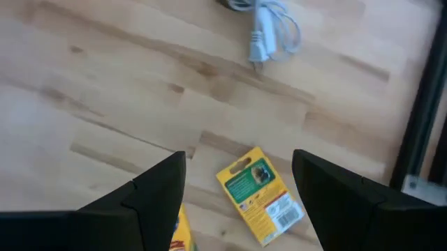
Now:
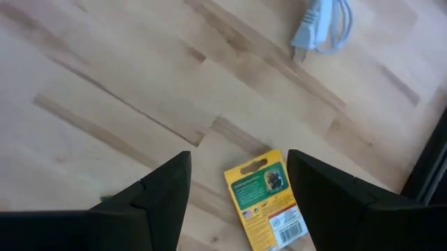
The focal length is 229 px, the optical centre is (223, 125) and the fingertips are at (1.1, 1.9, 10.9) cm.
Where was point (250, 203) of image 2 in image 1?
[244, 197]
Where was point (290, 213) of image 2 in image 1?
[283, 200]
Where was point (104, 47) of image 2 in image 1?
[110, 100]
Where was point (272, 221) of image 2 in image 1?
[268, 209]
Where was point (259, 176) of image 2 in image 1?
[247, 173]
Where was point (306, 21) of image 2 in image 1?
[254, 41]
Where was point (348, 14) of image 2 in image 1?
[294, 24]
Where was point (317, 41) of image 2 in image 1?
[269, 53]
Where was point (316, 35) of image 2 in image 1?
[266, 48]
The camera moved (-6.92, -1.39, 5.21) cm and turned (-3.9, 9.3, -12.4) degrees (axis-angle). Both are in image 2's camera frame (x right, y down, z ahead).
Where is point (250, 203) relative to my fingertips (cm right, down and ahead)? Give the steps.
In image 1: (244, 197)
Lens distortion: small
Without the rotation = (244, 197) rotated by (3.9, -9.3, 12.4) degrees = (193, 179)
Parallax in x = 193 - 250 = -57 px
Pixels from centre = 193 - 223 = -30 px
Depth = (focal length * move right - pixels from centre * move ahead) / parallax = (229 * (-6.92) - (-30) * 5.21) / (-57) = (-1584.68 - (-156.3)) / (-57) = -1428.38 / (-57) = 25.1 cm
Right of the camera = (x - centre x) * depth / focal length = (250 - 223) * 25.1 / 229 = 3.0 cm
Down from the camera = (y - centre y) * depth / focal length = (203 - 125) * 25.1 / 229 = 8.5 cm
Offset = (right, down, depth) - fingertips = (3.0, 8.5, 25.1) - (1.1, 1.9, 10.9) = (1.9, 6.6, 14.2) cm
Would closing now pinch that exact spot? no
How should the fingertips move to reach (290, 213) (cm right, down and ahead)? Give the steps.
In image 1: (283, 200)
Lens distortion: small
Without the rotation = (283, 200) rotated by (3.9, -9.3, 12.4) degrees = (229, 188)
Parallax in x = 229 - 290 = -61 px
Pixels from centre = 229 - 223 = 6 px
Depth = (focal length * move right - pixels from centre * move ahead) / parallax = (229 * (-6.92) - 6 * 5.21) / (-61) = (-1584.68 - 31.26) / (-61) = -1615.94 / (-61) = 26.5 cm
Right of the camera = (x - centre x) * depth / focal length = (290 - 223) * 26.5 / 229 = 7.8 cm
Down from the camera = (y - centre y) * depth / focal length = (213 - 125) * 26.5 / 229 = 10.2 cm
Offset = (right, down, depth) - fingertips = (7.8, 10.2, 26.5) - (1.1, 1.9, 10.9) = (6.7, 8.3, 15.6) cm
Would closing now pinch that exact spot? no
